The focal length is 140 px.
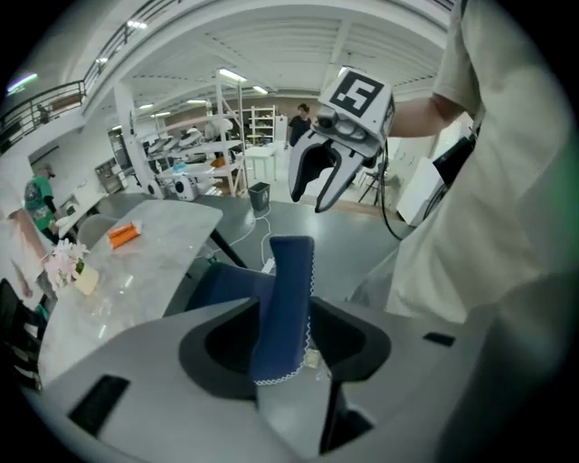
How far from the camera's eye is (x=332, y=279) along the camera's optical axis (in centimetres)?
115.2

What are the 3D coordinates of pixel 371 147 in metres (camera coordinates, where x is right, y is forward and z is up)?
(0.110, 0.147, 0.111)

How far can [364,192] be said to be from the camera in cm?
306.1

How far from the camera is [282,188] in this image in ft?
9.873

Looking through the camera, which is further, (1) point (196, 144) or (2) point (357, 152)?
(1) point (196, 144)

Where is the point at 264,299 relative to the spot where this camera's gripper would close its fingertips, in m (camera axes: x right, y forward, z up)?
(-0.114, 0.459, -0.256)

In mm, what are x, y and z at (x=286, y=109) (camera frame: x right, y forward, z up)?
(-88, 4885, 5447)

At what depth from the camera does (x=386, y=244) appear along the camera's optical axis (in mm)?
1435

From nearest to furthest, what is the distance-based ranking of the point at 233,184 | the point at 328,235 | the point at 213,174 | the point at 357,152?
the point at 357,152 → the point at 328,235 → the point at 213,174 → the point at 233,184

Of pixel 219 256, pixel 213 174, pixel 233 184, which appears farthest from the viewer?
pixel 233 184

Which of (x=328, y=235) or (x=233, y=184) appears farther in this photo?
(x=233, y=184)

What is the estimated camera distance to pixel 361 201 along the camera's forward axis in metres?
2.641

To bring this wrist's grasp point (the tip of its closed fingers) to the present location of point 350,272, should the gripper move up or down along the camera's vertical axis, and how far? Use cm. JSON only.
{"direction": "down", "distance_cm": 34.0}

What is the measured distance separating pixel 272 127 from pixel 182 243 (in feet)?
22.543

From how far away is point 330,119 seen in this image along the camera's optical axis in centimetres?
14.8

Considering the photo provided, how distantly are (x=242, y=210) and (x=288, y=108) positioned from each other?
6093 mm

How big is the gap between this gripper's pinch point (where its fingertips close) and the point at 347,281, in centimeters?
122.1

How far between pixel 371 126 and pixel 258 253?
125.7 cm

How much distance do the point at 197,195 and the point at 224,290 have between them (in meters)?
2.052

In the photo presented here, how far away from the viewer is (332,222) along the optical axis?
5.573 feet

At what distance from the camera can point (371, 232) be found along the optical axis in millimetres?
1575

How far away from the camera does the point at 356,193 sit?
3002 millimetres

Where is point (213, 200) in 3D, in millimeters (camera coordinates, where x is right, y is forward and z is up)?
(-1170, 1931, 484)

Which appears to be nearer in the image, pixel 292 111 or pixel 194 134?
pixel 194 134

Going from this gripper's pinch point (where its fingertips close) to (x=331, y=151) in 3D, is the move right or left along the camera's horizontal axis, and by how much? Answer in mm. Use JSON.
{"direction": "right", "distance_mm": 57}

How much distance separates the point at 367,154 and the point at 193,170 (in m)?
2.684

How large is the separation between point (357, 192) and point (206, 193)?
3269 millimetres
